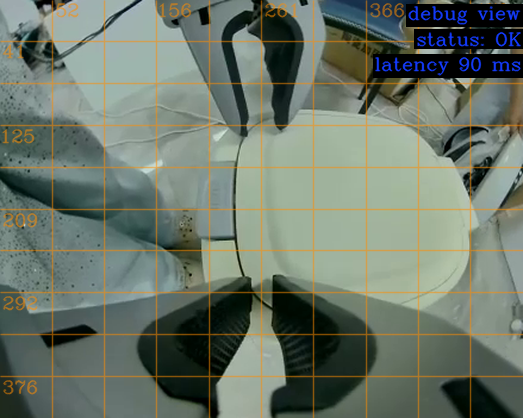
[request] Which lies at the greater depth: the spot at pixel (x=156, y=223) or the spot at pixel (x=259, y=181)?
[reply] spot at pixel (x=156, y=223)
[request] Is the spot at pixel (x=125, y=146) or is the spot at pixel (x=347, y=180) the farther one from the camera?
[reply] spot at pixel (x=125, y=146)
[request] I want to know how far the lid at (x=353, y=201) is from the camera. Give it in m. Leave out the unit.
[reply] 0.145
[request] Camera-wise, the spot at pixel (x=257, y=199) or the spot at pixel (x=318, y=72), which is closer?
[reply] spot at pixel (x=257, y=199)
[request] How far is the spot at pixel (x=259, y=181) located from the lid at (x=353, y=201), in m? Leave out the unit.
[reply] 0.081
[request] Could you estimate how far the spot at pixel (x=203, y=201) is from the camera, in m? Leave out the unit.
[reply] 0.135
